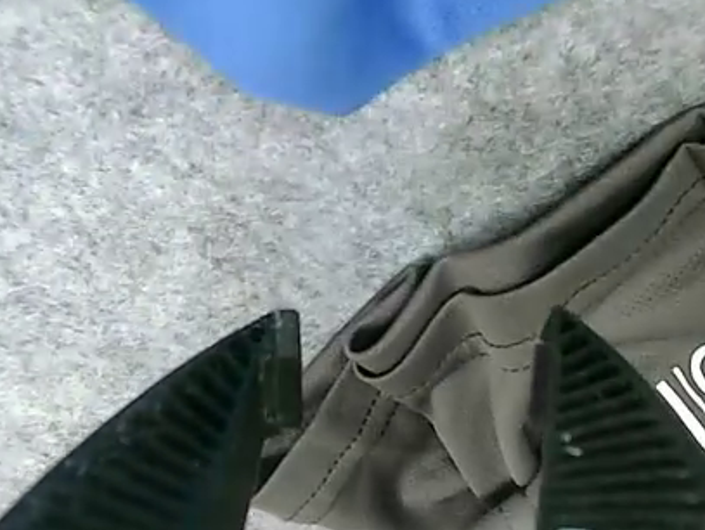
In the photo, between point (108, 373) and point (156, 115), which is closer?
point (156, 115)

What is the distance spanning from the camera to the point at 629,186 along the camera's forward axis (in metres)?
0.163

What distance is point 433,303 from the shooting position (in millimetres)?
175

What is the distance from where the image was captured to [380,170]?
6.47 inches

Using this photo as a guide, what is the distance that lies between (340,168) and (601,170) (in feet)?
0.180

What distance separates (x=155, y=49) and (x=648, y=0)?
0.307ft

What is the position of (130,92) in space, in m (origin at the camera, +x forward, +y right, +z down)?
(0.153, -0.044, -0.034)

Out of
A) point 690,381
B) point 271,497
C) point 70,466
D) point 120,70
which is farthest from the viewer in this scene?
point 271,497

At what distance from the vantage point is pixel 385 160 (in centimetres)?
16.3

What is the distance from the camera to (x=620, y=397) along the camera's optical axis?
10.3 cm

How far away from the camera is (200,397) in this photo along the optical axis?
4.20 inches

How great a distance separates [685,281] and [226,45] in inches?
4.18

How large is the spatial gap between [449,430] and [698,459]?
4.02 inches

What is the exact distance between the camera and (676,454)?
93 millimetres

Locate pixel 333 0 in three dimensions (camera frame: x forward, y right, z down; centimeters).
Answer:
(11.1, -0.3, -3.8)

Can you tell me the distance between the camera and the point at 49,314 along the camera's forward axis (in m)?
0.185

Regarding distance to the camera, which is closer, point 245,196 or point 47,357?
point 245,196

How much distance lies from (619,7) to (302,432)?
12.1 centimetres

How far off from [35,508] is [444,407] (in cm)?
11.6

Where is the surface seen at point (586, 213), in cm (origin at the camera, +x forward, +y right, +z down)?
(16.5, 4.9, -1.1)

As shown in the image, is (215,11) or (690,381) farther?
(690,381)

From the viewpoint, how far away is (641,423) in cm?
9.8

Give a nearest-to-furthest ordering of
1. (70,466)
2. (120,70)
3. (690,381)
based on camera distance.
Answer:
(70,466) < (120,70) < (690,381)
